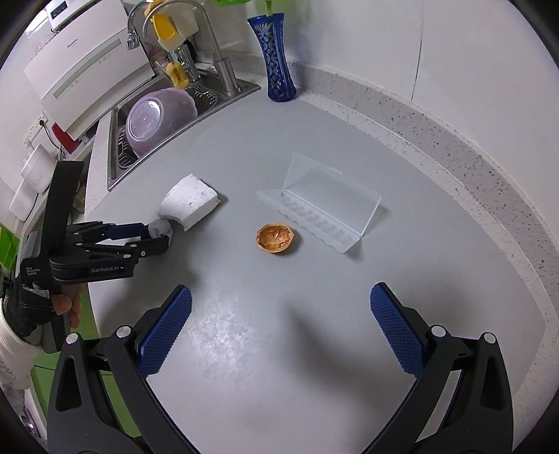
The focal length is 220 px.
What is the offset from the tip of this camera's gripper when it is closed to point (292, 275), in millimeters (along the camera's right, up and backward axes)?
(12, -11, -77)

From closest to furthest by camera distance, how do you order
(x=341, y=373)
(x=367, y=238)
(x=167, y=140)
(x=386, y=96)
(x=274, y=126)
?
(x=341, y=373), (x=367, y=238), (x=386, y=96), (x=274, y=126), (x=167, y=140)

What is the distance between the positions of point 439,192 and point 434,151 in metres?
0.063

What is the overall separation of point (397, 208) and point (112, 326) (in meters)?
0.396

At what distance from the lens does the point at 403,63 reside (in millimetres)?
182

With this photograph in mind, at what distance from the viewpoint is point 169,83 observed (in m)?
0.767

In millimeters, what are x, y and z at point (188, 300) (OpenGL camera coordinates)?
(-48, -39, -102)

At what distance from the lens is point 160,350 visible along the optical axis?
2.65 inches

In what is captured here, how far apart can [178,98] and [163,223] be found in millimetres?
344

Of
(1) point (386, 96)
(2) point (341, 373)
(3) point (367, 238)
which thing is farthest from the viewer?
(1) point (386, 96)

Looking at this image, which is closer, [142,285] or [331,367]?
[331,367]

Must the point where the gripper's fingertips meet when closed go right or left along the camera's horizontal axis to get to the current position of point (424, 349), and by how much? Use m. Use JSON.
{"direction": "right", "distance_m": 0.052}

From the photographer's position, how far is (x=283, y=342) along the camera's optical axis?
0.176 meters

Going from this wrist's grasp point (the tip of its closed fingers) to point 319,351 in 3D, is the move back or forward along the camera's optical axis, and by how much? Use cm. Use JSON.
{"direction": "forward", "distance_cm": 3.7}

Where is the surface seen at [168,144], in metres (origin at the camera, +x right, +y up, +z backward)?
(-0.217, 0.161, -0.362)

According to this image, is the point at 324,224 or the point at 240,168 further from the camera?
the point at 240,168

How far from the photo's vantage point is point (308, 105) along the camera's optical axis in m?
0.339

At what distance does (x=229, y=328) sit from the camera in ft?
0.621

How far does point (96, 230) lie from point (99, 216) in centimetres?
18.0

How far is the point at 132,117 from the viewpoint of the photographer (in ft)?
1.214

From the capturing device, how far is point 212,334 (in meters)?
0.188

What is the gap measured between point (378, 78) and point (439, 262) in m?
0.262

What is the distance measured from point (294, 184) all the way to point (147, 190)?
0.244 meters

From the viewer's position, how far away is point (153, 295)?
0.712ft

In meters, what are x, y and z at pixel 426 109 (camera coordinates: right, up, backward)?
(0.197, 0.156, -0.206)

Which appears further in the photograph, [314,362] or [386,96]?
[386,96]

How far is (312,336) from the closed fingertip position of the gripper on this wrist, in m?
0.083
